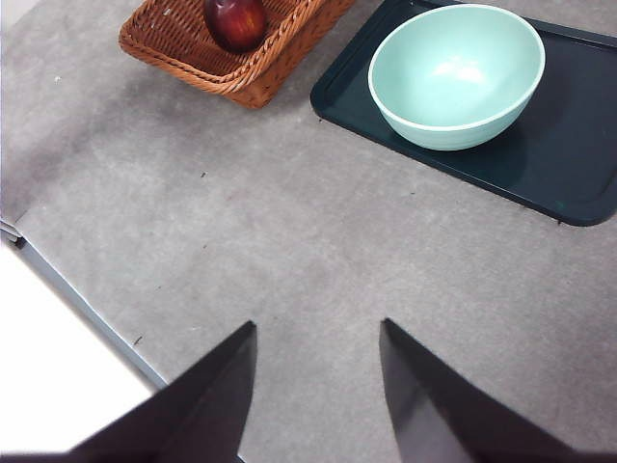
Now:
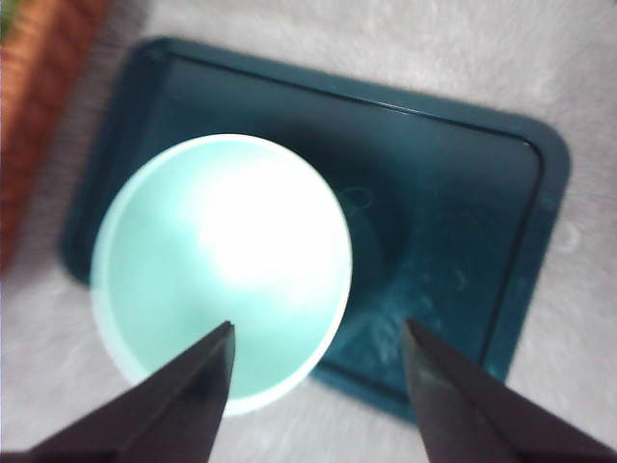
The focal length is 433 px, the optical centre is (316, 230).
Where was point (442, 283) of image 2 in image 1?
[589, 133]
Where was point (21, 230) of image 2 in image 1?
[285, 84]
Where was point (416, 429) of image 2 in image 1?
[552, 220]
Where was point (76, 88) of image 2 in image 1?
[345, 16]
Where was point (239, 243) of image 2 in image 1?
[440, 100]
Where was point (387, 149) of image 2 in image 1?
[560, 59]
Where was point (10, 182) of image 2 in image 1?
[301, 43]
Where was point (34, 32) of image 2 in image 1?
out of view
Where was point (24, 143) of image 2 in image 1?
[318, 24]
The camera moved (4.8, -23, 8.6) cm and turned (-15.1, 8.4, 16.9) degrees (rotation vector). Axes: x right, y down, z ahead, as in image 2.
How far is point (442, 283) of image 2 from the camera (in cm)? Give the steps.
In image 1: (589, 133)
Lens distortion: small
Without the rotation = (589, 133) rotated by (15.1, -8.4, -16.9) degrees = (477, -56)
Shift in y = -56 - 283 = -339 px
Pixels from centre = -56 - 230 = -286 px
Depth = (focal length * move down - pixels from centre * move ahead) / shift = (433 * (-23) - (-286) * 8.6) / (-339) = (-9959 - (-2459.6)) / (-339) = -7499.4 / (-339) = 22.1 cm
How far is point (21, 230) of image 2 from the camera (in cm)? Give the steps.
In image 1: (285, 84)
Lens distortion: small
Without the rotation = (285, 84) rotated by (15.1, -8.4, -16.9) degrees = (144, -35)
Shift in y = -35 - 230 = -265 px
Pixels from centre = -35 - 230 = -265 px
Depth = (focal length * move down - pixels from centre * move ahead) / shift = (433 * (-23) - (-265) * 8.6) / (-265) = (-9959 - (-2279)) / (-265) = -7680 / (-265) = 29.0 cm
